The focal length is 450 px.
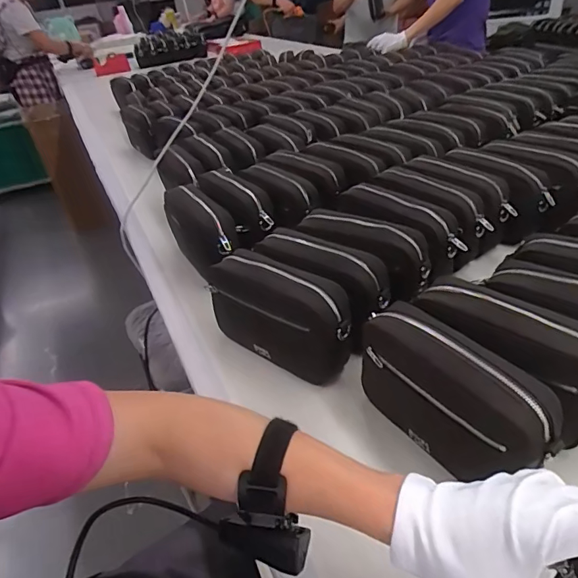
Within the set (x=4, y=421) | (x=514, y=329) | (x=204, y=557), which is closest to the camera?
(x=4, y=421)

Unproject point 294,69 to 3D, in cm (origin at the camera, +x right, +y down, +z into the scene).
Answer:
(1.8, -68.7, 142.2)

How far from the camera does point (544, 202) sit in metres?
0.70

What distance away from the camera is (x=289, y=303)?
52.3 cm

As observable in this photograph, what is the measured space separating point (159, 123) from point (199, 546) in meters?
0.94

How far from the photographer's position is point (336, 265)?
1.796 ft

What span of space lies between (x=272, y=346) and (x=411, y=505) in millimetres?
291

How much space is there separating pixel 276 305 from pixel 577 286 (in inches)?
12.60

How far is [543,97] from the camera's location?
997 mm

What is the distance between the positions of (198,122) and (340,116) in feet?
1.08

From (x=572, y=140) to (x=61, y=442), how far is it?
0.86 meters

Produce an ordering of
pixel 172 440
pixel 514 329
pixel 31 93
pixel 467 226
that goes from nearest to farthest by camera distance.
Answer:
pixel 172 440 < pixel 514 329 < pixel 467 226 < pixel 31 93

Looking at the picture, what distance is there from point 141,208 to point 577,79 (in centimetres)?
103.2

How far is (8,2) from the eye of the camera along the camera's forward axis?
1967mm

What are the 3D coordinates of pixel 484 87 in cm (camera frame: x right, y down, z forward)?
(46.9, -48.5, 109.2)

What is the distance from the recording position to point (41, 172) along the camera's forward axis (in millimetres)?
2480

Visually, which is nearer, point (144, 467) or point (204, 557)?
point (144, 467)

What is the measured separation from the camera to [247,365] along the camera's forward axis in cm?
59.9

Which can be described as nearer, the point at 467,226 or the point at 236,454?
the point at 236,454

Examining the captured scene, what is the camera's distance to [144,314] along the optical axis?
1.03 metres

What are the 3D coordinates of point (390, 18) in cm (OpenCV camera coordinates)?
(55.9, -149.4, 251.4)

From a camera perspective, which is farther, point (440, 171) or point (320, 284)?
point (440, 171)

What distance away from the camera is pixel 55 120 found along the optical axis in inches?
80.36
